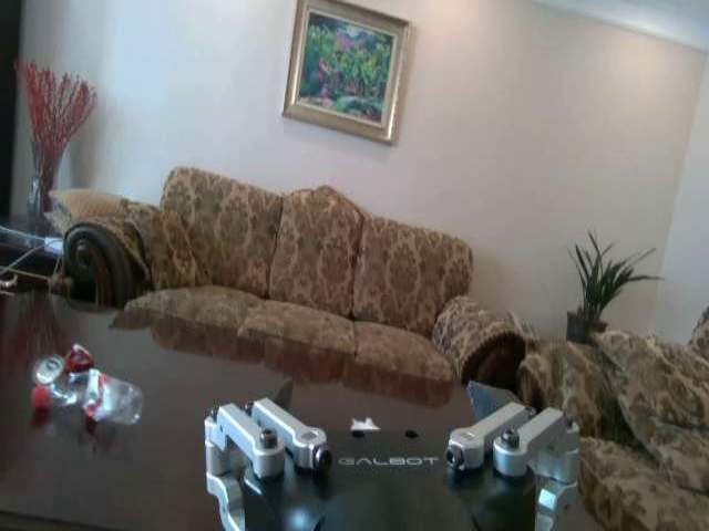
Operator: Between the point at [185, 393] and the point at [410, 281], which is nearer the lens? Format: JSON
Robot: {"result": "point at [185, 393]"}
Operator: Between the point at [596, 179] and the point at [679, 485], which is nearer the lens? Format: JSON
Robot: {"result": "point at [679, 485]"}
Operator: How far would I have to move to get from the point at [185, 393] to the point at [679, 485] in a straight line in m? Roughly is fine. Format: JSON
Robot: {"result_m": 1.5}
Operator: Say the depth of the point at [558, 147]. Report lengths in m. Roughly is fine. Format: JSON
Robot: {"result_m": 2.6}
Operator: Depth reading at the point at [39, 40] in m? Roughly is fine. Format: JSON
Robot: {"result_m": 2.4}
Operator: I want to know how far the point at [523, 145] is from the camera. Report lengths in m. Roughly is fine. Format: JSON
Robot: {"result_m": 2.6}
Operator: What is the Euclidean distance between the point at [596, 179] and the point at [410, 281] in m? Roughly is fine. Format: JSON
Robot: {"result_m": 1.6}
